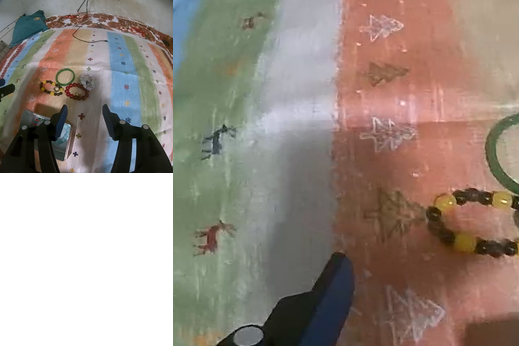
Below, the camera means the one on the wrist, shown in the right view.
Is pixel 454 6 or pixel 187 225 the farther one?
pixel 454 6

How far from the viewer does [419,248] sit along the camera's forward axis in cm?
25.1

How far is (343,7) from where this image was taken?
390 mm

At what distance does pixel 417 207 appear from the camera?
266mm

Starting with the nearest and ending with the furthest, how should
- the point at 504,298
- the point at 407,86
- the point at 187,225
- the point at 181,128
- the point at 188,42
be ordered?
1. the point at 504,298
2. the point at 187,225
3. the point at 407,86
4. the point at 181,128
5. the point at 188,42

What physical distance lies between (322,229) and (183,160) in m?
0.146

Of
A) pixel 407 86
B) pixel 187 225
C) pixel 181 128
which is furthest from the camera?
pixel 181 128

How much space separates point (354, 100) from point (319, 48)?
0.251ft

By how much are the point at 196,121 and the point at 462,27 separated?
262 mm

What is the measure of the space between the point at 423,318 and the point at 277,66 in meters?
0.253

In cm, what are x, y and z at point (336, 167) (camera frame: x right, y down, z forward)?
(-0.7, -0.4, 29.3)

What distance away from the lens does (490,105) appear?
300 millimetres

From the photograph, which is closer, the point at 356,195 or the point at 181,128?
the point at 356,195

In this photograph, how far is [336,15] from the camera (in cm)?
38.5

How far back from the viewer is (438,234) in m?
0.254

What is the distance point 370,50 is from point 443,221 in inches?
6.96

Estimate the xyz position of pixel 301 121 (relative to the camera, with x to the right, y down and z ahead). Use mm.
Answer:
(-37, -40, 320)

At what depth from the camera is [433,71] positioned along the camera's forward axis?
1.073 feet

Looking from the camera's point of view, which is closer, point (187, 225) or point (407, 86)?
point (187, 225)

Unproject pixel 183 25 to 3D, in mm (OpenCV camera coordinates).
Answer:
(-206, -171, 436)

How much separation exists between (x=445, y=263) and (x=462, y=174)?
68mm

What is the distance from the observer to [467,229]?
0.826 ft

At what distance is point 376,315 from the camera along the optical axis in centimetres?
23.2
